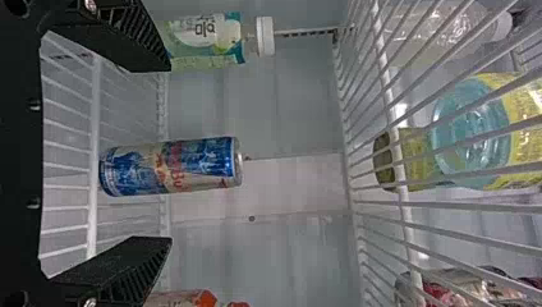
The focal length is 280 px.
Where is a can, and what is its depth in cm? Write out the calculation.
Position in the image: (178, 166)
Edge pixels: (168, 143), (172, 192)
Apparent size = sqrt((172 - 168)^2 + (192 - 143)^2) = 49 px
Physical size ≈ 4.8 cm
Distance = focal length * physical size / apparent size = 280 * 4.8 / 49 = 27.4 cm
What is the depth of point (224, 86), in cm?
46.1
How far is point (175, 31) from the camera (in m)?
0.284
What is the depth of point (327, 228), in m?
0.422
